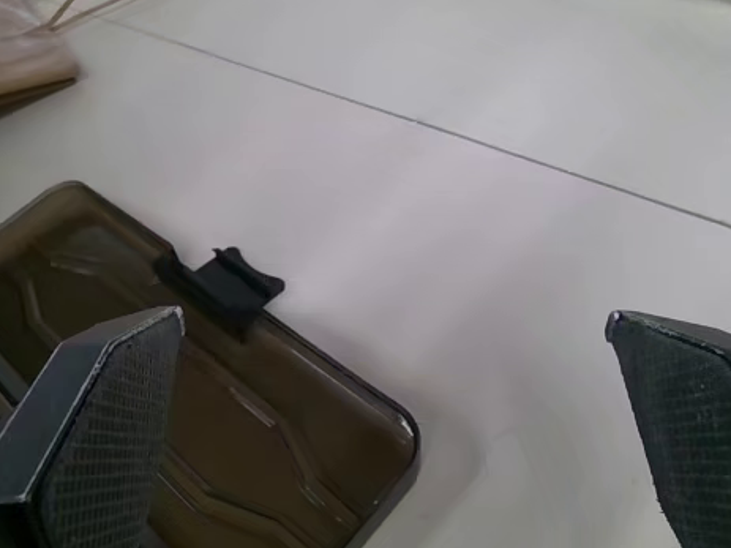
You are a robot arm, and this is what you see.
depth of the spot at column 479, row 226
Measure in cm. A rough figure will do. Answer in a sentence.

The z-distance from the camera to the spot at column 479, row 226 is 23 cm.

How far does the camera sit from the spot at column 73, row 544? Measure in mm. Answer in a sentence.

The z-distance from the camera to the spot at column 73, row 544 is 59 mm.

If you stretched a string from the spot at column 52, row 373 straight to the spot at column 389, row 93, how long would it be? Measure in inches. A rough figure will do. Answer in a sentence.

The vector from the spot at column 52, row 373 to the spot at column 389, row 93 has a length of 9 in.

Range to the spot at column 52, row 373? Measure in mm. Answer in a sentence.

From the viewpoint of this photo, the spot at column 52, row 373 is 69 mm away.

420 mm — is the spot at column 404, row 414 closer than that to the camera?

Yes.

